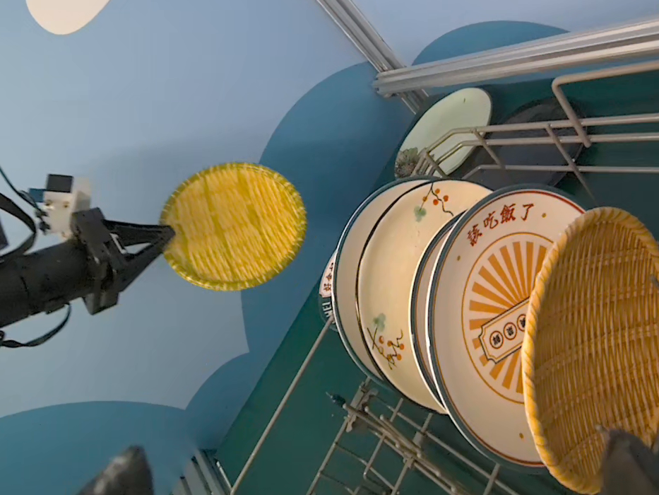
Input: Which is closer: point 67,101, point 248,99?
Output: point 67,101
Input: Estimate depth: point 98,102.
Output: 69.6 centimetres
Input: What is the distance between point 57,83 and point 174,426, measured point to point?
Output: 52.6 centimetres
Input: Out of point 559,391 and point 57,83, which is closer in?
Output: point 559,391
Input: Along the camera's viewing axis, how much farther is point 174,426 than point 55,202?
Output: 30.9 centimetres
